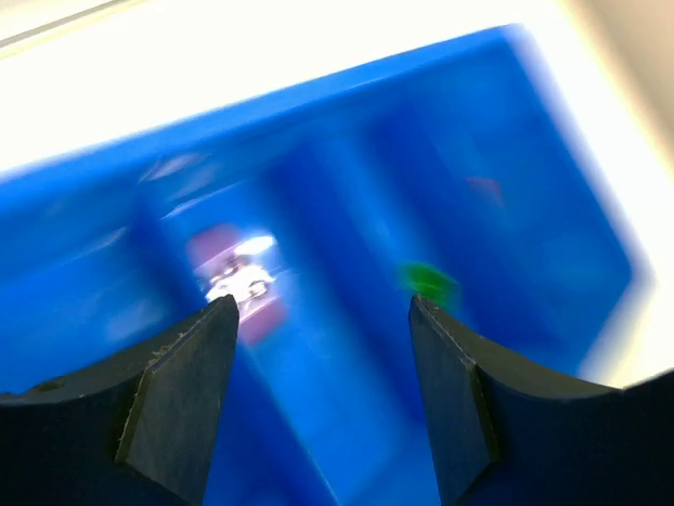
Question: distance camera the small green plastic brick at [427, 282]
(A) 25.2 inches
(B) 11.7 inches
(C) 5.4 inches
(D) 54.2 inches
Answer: B

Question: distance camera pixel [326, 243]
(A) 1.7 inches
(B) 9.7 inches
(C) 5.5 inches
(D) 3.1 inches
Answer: B

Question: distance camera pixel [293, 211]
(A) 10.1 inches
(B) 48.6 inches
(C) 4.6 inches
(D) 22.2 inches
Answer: A

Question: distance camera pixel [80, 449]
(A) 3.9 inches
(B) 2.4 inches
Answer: B

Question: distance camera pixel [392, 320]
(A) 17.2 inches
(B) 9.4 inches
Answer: B

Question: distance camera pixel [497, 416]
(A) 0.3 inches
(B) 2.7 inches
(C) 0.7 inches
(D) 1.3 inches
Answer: B

